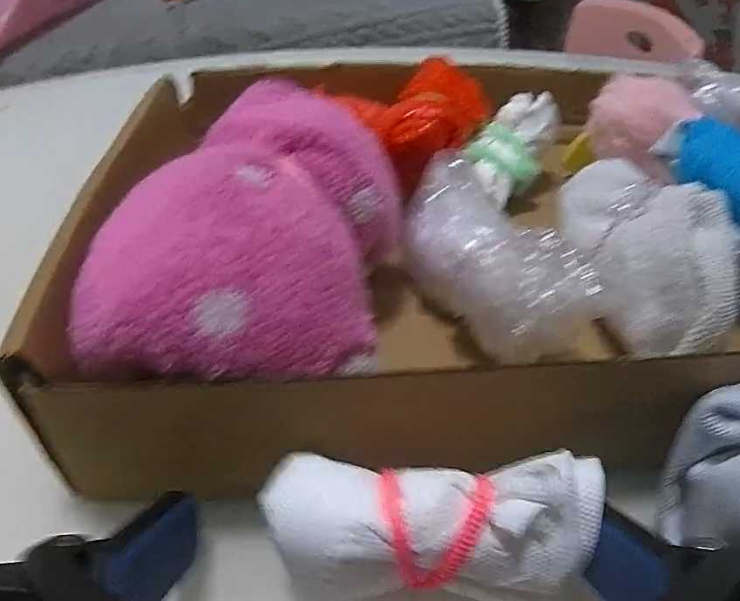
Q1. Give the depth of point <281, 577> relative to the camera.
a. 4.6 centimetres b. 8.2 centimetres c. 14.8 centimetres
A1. c. 14.8 centimetres

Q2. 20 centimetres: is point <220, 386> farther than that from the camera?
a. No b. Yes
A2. a. No

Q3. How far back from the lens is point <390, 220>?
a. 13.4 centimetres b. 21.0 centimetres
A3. b. 21.0 centimetres

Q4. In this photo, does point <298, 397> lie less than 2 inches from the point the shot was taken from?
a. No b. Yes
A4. a. No

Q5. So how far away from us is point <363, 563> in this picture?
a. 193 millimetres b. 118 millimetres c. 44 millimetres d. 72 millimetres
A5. b. 118 millimetres

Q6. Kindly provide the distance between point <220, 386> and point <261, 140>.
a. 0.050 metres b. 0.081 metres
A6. b. 0.081 metres

